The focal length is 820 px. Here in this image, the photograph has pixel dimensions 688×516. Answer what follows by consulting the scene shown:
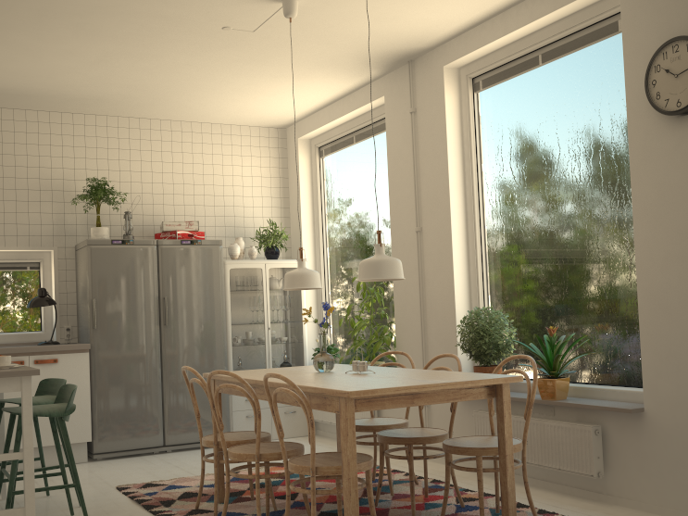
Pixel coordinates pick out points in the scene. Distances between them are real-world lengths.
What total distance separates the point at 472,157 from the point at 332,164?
6.86ft

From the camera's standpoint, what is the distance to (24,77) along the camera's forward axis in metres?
5.96

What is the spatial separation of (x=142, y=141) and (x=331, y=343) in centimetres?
250

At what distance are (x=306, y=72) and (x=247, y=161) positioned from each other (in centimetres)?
173

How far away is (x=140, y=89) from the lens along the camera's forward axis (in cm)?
641

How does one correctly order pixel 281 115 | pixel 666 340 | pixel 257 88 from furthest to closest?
1. pixel 281 115
2. pixel 257 88
3. pixel 666 340

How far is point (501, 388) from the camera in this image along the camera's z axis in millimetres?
3751

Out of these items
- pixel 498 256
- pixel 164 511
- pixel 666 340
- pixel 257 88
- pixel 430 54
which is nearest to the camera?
pixel 666 340

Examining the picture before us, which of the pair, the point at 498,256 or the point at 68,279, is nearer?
the point at 498,256

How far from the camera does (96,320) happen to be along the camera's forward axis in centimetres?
645

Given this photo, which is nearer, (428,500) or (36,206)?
(428,500)

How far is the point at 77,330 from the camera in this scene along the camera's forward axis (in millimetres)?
6866

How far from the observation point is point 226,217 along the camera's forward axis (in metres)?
7.60

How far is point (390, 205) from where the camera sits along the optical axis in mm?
6332

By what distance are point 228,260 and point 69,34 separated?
2.52 m

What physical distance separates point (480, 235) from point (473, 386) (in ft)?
6.81

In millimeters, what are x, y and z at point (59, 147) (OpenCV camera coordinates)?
(-2414, -935, 6927)

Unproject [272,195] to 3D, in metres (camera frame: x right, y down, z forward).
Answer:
(-0.68, -0.60, 7.85)

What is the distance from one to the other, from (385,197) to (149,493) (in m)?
3.01

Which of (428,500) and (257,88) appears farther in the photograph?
(257,88)

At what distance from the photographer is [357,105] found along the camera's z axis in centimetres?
676

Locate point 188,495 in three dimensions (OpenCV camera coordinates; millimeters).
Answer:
(-944, 1439, 4914)

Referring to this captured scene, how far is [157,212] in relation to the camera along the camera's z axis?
23.9 ft
